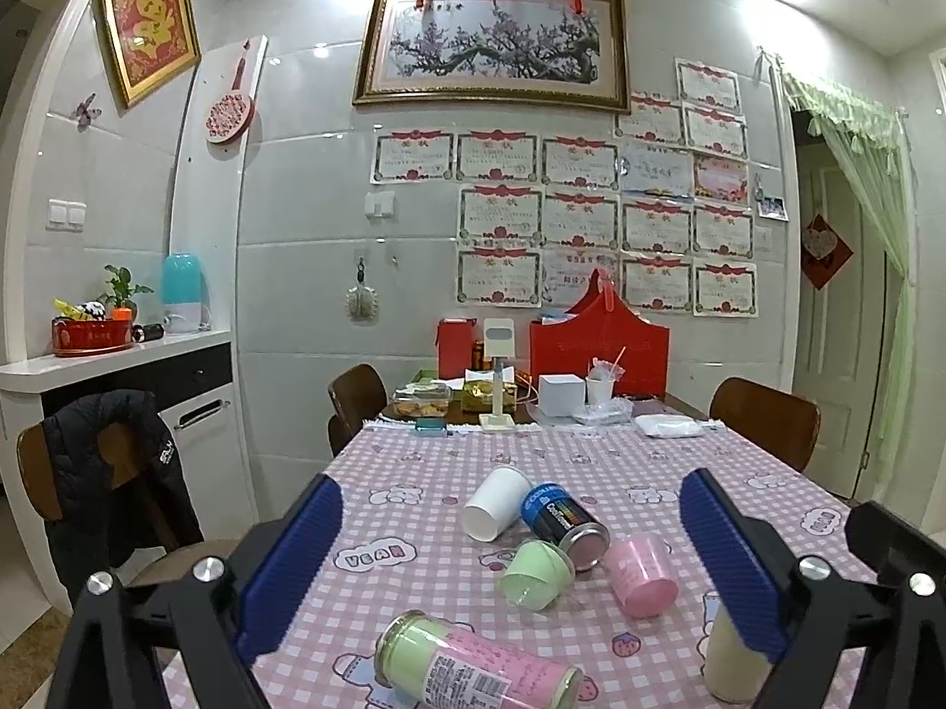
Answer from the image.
depth of the pink cup @ (638, 564): 0.367 meters
the white paper cup @ (491, 509) aperture needed: 0.060 meters
point-to-point distance the white paper cup @ (491, 509)–the pink cup @ (638, 564): 0.187 meters
